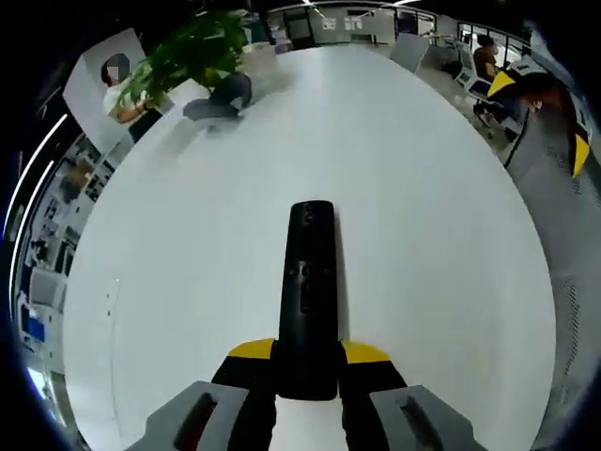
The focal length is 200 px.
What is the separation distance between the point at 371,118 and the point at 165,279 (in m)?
0.347

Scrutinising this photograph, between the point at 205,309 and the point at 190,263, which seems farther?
the point at 190,263

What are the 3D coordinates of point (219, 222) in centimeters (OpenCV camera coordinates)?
(-9.9, -2.1, 19.9)

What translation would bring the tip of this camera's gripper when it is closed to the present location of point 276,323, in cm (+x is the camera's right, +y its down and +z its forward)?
(-2.3, 1.2, 1.7)

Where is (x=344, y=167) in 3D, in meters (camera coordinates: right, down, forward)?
(0.037, -0.080, 0.203)

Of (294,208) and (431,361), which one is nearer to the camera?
(431,361)

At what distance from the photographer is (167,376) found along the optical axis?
12.6 cm

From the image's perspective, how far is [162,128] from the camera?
49.9 cm

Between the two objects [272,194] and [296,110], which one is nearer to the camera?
[272,194]

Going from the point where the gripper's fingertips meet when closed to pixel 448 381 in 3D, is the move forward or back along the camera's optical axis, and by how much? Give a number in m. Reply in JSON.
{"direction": "back", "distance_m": 0.031}

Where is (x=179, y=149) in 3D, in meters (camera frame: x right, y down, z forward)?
(-0.283, -0.199, 0.327)

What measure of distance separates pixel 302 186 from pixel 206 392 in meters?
0.190

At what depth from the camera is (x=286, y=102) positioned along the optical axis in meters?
0.318

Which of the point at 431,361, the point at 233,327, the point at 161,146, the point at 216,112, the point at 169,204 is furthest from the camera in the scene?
the point at 161,146

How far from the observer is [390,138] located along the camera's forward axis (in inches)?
8.53

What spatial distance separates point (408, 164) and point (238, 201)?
195 millimetres

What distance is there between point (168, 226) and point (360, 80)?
1.606 ft

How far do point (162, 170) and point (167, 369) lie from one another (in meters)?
0.360

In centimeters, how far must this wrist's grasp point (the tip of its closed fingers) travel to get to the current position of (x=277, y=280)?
4.5

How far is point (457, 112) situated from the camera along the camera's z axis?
241 millimetres

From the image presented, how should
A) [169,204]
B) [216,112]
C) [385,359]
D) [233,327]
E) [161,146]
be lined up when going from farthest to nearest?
[161,146] > [216,112] > [169,204] > [233,327] > [385,359]

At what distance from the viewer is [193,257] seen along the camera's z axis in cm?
18.4

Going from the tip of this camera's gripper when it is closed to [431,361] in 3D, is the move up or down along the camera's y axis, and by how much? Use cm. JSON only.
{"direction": "down", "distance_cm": 3.7}

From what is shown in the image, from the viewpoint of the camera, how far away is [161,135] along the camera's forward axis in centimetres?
45.1

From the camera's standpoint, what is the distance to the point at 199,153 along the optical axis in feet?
0.947

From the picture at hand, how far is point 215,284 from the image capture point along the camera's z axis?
0.542 feet

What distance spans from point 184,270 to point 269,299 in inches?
4.16
